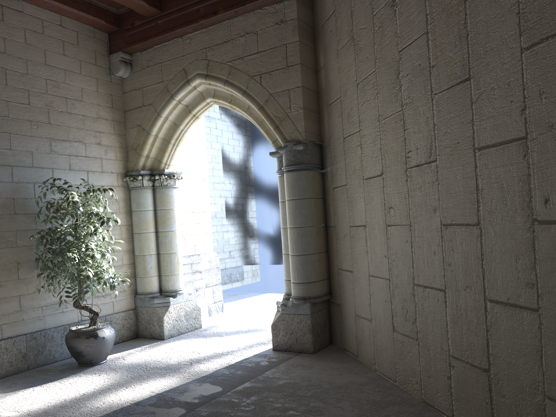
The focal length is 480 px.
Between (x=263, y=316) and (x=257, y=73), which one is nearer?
(x=257, y=73)

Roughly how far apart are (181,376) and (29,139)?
2430mm

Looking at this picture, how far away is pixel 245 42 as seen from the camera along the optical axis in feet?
13.8

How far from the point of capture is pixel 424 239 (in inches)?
104

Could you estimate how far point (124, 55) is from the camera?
487 centimetres

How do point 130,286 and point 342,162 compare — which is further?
point 130,286

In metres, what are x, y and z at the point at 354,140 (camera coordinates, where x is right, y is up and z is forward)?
(0.56, 0.66, 3.50)

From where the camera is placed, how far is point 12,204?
158 inches

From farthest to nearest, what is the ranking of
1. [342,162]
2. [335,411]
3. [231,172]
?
[231,172]
[342,162]
[335,411]

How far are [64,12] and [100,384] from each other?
3.32 metres

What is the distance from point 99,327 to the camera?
403 centimetres

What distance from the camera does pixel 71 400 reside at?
3.20 m

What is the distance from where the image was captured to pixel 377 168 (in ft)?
10.4

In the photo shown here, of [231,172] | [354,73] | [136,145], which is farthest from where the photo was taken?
[231,172]

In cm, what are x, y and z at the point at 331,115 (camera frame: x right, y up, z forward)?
(44, 94, 392)

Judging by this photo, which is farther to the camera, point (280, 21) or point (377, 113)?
point (280, 21)

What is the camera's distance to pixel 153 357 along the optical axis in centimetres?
421

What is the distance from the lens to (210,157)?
9.27 meters

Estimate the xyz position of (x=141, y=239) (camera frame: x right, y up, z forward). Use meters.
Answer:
(-1.41, -0.09, 4.97)

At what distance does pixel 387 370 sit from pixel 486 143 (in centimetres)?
173

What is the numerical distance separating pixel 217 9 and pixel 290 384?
10.4 feet

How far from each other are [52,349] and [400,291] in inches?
121

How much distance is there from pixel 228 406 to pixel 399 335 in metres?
1.14
